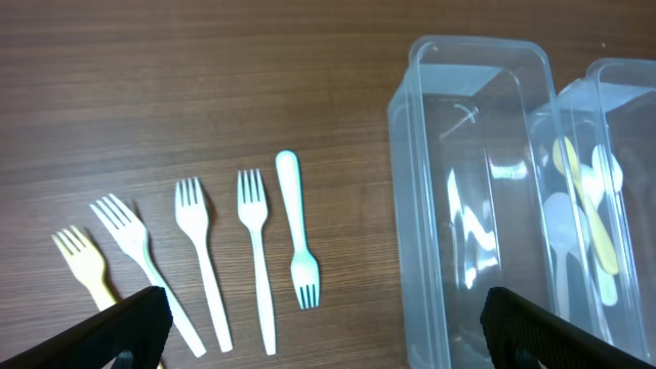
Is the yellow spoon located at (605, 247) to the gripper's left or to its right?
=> Right.
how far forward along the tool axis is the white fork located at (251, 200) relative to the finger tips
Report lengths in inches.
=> 8.6 in.
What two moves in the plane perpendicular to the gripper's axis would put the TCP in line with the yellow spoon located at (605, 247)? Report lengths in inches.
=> 12.4 in to the right and 6.1 in down.
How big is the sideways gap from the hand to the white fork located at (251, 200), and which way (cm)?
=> 7.6 cm to the left.
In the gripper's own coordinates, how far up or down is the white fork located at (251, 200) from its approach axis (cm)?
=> 8.6 cm down.
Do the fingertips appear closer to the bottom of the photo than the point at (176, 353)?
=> No.
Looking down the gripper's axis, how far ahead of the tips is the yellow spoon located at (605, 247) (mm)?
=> 235 mm.
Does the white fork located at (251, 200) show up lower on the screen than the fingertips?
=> No.
